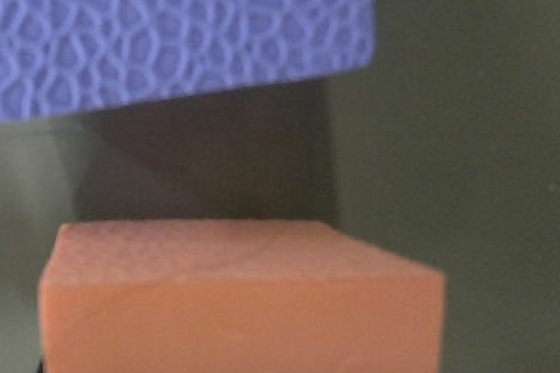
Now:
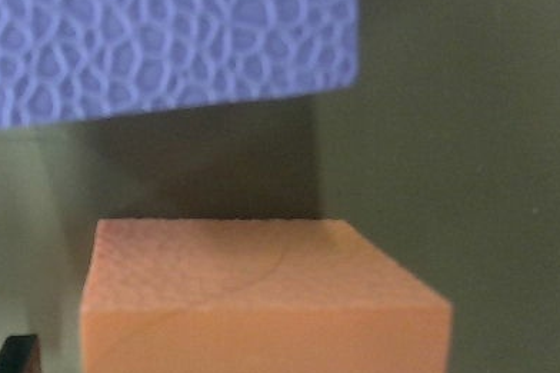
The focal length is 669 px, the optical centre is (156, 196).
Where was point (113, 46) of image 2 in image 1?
[130, 34]
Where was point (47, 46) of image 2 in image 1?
[65, 36]
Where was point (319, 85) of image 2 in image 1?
[336, 66]
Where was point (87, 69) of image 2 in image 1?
[105, 57]
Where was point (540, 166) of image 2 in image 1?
[557, 146]
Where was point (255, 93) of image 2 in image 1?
[271, 77]
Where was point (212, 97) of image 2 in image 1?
[229, 82]
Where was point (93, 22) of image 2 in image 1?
[110, 10]
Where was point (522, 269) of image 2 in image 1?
[541, 250]
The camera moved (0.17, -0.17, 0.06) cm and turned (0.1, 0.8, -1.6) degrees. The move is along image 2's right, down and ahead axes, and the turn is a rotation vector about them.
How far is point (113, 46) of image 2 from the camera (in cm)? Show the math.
Same point in image 1: (130, 34)
Lens distortion: small
Corrected for the turn = (130, 34) rotated by (-0.1, -0.8, 1.6) degrees = (125, 34)
Parallax in x = 125 - 113 = 12 px
Pixels from centre = 125 - 156 = -31 px
Depth = (focal length * move right - pixels from centre * move ahead) / parallax = (669 * 0.17 - (-31) * 0.06) / 12 = (113.73 - (-1.86)) / 12 = 115.59 / 12 = 9.6 cm
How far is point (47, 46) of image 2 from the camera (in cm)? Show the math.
Same point in image 1: (65, 36)
Lens distortion: small
Corrected for the turn = (65, 36) rotated by (-0.1, -0.8, 1.6) degrees = (60, 34)
Parallax in x = 60 - 47 = 13 px
Pixels from centre = 60 - 156 = -96 px
Depth = (focal length * move right - pixels from centre * move ahead) / parallax = (669 * 0.17 - (-96) * 0.06) / 13 = (113.73 - (-5.76)) / 13 = 119.49 / 13 = 9.2 cm
